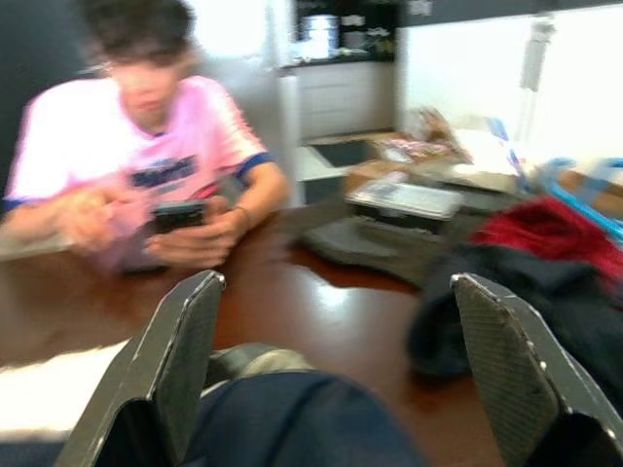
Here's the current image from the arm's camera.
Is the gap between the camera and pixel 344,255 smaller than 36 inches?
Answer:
Yep.
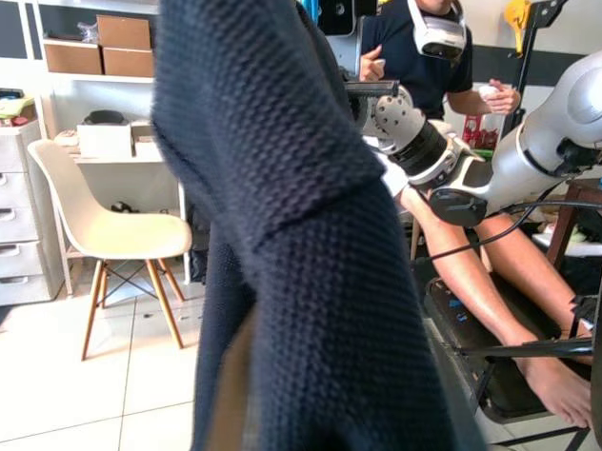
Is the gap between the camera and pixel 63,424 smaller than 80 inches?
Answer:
Yep.
